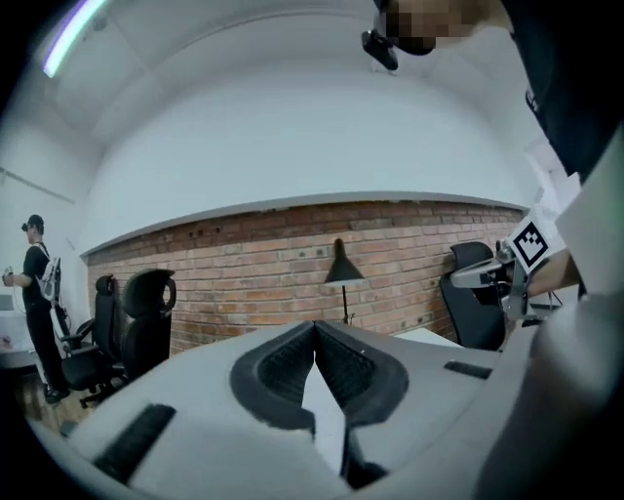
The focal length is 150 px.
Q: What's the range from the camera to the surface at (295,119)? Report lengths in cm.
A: 66 cm.
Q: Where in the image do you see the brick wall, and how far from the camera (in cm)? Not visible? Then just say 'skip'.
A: (253,253), 70 cm
